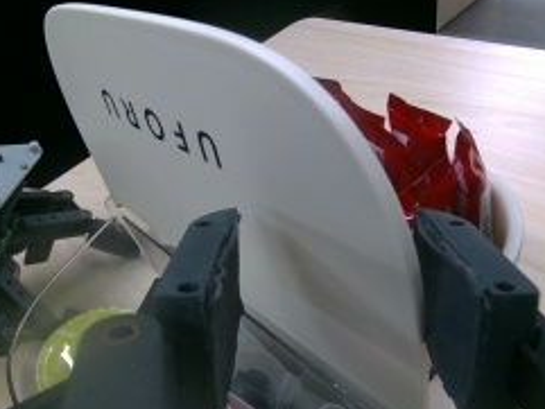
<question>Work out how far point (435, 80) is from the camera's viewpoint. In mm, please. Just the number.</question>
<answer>452</answer>
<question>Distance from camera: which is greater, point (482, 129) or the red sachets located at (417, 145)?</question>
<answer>point (482, 129)</answer>
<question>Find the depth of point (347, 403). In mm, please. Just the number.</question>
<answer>139</answer>
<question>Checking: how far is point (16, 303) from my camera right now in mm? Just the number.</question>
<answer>295</answer>
